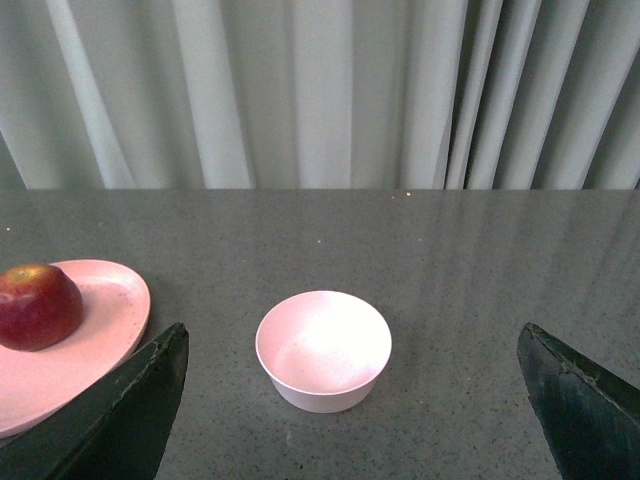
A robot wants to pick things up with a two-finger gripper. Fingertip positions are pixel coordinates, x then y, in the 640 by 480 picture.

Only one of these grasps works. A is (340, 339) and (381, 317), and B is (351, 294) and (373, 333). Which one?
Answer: A

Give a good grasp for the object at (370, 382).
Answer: [[360, 357], [398, 357]]

